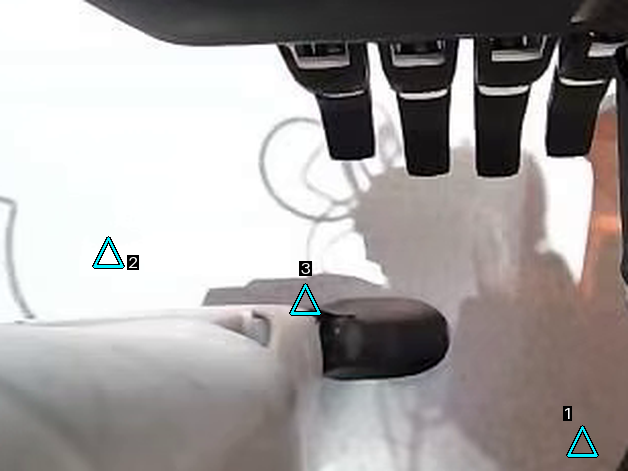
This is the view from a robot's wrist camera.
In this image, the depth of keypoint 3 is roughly 20.8in.
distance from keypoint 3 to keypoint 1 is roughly 9.7in
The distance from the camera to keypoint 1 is 19.6in.
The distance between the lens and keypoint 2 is 21.6in.
